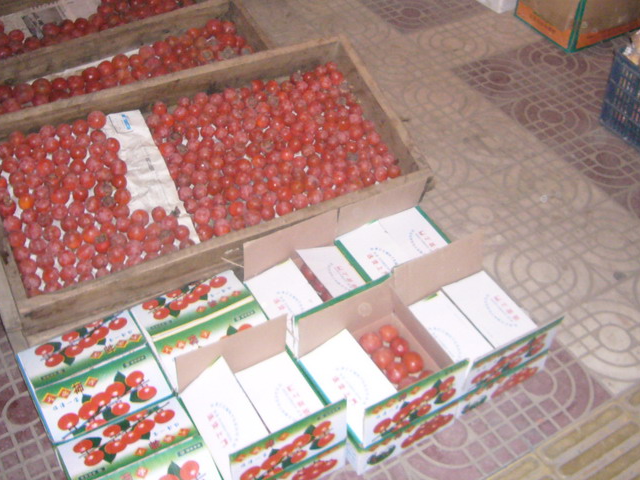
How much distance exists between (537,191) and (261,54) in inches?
52.2

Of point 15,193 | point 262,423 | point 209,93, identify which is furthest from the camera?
point 209,93

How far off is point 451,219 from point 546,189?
493mm

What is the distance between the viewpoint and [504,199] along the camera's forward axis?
10.1 feet

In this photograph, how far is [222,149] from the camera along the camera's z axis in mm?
2727

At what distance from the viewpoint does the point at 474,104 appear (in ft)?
11.6

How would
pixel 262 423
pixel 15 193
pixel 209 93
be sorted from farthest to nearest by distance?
pixel 209 93
pixel 15 193
pixel 262 423

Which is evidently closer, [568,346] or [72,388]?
[72,388]

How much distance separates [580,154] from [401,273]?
5.07 ft

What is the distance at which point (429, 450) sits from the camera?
7.52ft

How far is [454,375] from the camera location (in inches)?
80.8

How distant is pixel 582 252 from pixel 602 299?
24 centimetres

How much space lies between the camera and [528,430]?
7.69ft

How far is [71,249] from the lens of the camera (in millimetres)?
2398

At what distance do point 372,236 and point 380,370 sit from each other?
527mm

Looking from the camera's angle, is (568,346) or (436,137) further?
(436,137)

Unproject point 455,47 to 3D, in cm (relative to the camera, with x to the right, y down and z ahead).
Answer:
(75, -106, 390)

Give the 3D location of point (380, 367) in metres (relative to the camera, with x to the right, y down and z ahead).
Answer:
(0.19, 0.39, 2.22)

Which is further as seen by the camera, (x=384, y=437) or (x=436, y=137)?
(x=436, y=137)

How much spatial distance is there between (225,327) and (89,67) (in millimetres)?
1492

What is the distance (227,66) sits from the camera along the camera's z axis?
2893 mm

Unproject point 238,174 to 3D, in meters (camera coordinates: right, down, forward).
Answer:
(-0.30, -0.24, 2.62)

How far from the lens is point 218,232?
247 cm
